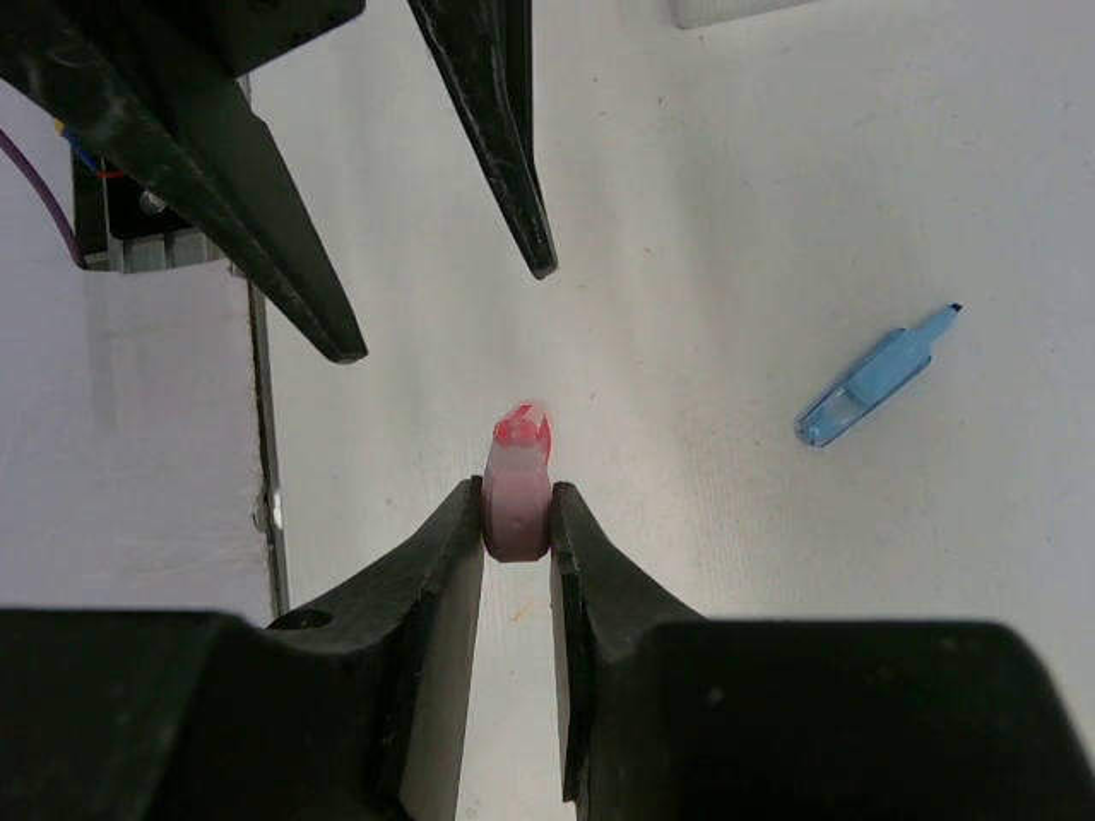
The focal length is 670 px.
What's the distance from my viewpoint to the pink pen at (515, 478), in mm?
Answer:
roughly 130 mm
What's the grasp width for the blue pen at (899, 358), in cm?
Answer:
roughly 2.6 cm
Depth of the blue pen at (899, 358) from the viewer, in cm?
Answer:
roughly 37.3 cm
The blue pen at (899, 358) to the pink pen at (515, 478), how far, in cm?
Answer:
roughly 32.0 cm
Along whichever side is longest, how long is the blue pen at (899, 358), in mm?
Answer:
roughly 118 mm
